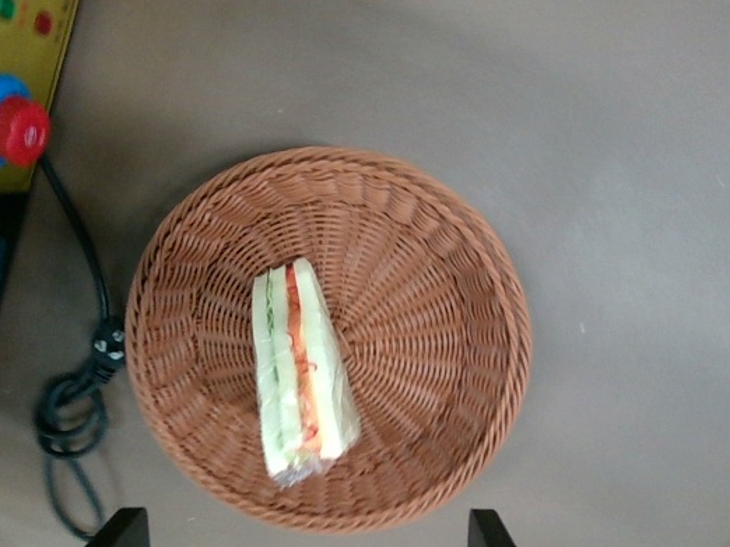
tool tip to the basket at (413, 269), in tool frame Right: 5.9 cm, up: 6.6 cm, forward: 26.2 cm.
